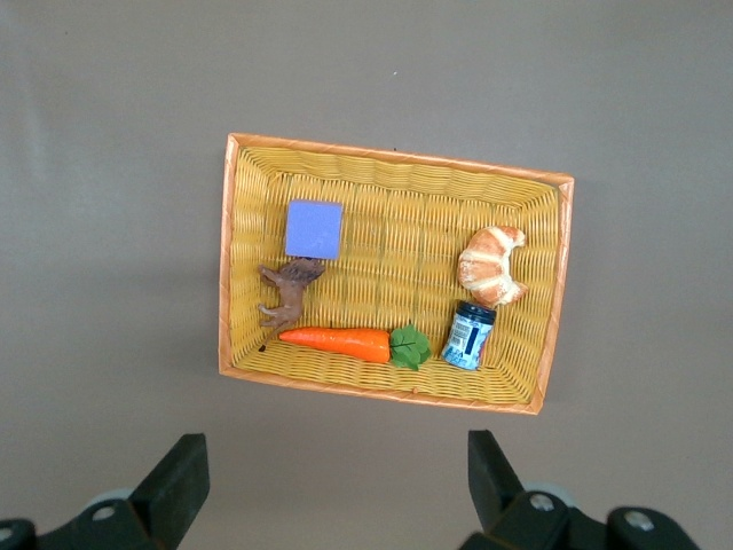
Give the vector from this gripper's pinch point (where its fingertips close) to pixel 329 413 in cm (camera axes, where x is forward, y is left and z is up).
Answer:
(42.4, 4.2, -12.1)

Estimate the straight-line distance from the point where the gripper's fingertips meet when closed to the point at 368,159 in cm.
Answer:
37.9

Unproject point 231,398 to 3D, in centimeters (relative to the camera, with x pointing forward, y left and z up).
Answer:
(58.7, 18.2, -16.1)

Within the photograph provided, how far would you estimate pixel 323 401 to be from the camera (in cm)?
58.6

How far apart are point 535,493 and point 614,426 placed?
0.576 m

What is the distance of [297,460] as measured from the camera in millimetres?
596

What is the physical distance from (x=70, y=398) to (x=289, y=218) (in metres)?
0.397

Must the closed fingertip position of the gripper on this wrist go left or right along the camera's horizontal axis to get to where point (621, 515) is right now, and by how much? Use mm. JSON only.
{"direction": "right", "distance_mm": 67}

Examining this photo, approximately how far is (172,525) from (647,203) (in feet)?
2.010

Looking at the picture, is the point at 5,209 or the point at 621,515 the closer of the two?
the point at 621,515

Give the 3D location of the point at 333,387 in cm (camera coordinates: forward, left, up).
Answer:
(52.1, 4.1, -13.0)

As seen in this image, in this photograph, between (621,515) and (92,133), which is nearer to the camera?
(621,515)

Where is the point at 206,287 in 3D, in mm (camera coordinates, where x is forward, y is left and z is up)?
(570, 209, -13)

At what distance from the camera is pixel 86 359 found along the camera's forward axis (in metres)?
0.582

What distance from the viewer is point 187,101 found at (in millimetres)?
543

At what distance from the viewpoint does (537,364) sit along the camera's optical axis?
524 millimetres

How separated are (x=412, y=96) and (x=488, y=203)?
6.30 inches

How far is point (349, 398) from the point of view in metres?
0.586

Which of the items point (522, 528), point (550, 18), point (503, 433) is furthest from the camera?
point (503, 433)

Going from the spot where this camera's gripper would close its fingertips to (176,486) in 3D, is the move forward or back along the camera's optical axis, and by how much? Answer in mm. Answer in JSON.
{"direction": "back", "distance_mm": 39}

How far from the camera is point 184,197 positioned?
1.827 feet

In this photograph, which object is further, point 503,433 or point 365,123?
point 503,433

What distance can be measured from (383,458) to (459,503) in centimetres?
12.4

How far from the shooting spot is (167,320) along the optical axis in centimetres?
57.5

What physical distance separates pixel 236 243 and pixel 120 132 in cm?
21.6

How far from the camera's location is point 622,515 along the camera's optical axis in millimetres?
98

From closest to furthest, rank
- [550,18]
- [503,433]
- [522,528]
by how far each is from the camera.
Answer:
1. [522,528]
2. [550,18]
3. [503,433]
